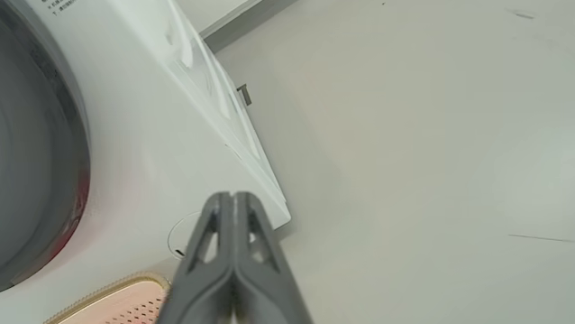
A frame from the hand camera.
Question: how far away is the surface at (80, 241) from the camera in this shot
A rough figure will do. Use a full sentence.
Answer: Along the camera's viewing axis, the surface at (80, 241) is 52 centimetres out.

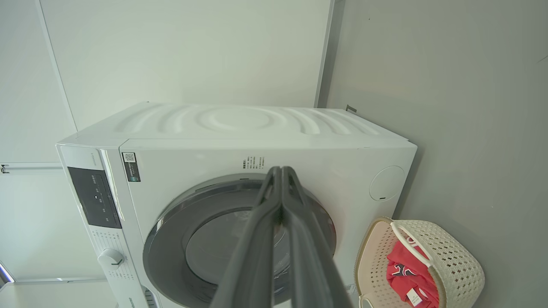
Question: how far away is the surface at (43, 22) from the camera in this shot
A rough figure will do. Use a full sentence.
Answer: Along the camera's viewing axis, the surface at (43, 22) is 55 centimetres out.

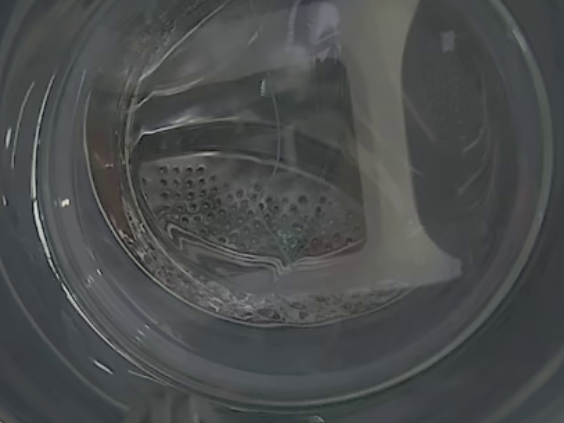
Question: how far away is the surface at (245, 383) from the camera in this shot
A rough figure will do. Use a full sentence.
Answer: Along the camera's viewing axis, the surface at (245, 383) is 44 centimetres out.

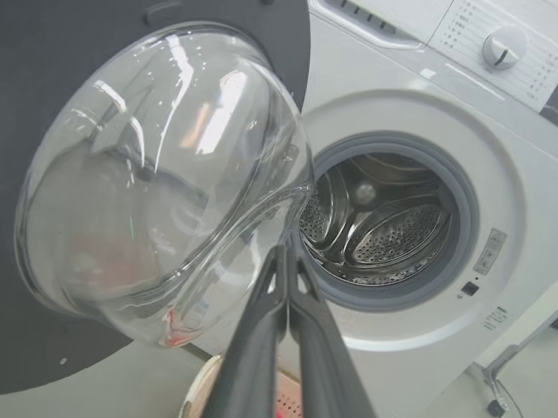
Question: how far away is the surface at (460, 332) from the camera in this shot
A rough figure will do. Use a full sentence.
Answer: Along the camera's viewing axis, the surface at (460, 332) is 51 centimetres out.

